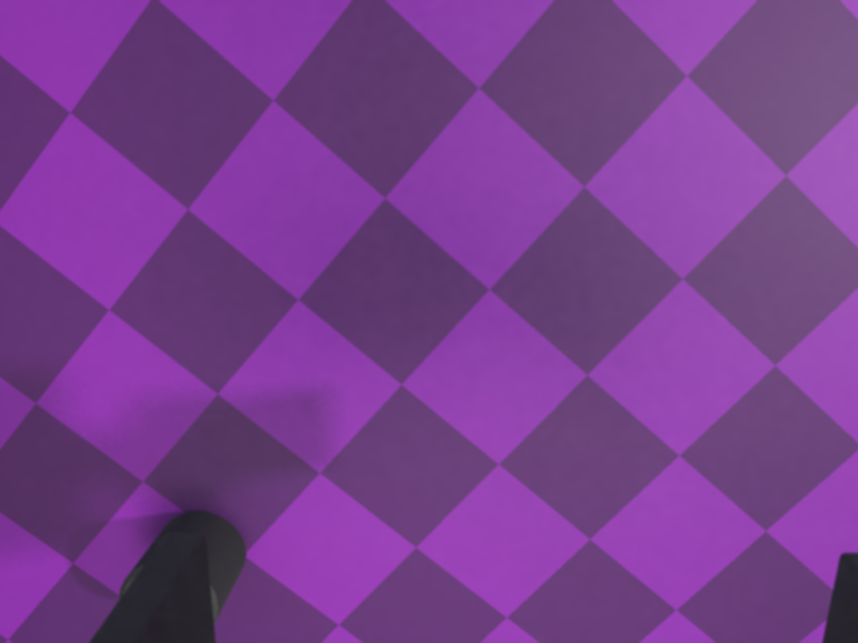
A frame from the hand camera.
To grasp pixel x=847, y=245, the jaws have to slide right.
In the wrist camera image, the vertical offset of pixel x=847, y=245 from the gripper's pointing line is 3.9 centimeters up.
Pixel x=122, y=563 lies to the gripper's left.
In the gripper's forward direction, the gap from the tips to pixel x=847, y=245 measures 11.1 centimeters.
